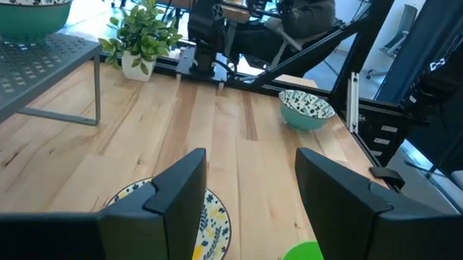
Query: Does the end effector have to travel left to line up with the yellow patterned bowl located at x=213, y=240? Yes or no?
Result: yes
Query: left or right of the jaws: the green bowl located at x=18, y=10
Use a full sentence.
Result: Relative to the gripper, the green bowl located at x=18, y=10 is on the left.
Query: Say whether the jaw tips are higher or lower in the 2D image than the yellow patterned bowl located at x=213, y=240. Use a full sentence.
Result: The jaw tips are higher in the 2D image.
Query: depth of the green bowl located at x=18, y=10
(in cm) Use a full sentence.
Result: Relative to the camera, the green bowl located at x=18, y=10 sits at a depth of 27.0 centimeters.
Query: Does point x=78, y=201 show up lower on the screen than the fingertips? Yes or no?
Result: Yes.
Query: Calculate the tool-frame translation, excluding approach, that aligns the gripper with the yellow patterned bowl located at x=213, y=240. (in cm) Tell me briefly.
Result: Go 2.6 centimeters to the left and 15.5 centimeters down.
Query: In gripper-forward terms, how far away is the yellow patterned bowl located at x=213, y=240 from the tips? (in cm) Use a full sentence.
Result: Counting only the direction the gripper points, the yellow patterned bowl located at x=213, y=240 is ahead of the jaw tips by 11.2 centimeters.
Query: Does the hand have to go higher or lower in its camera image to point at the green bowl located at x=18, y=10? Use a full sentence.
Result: The gripper, to aim squarely at the green bowl located at x=18, y=10, must move in the image up.
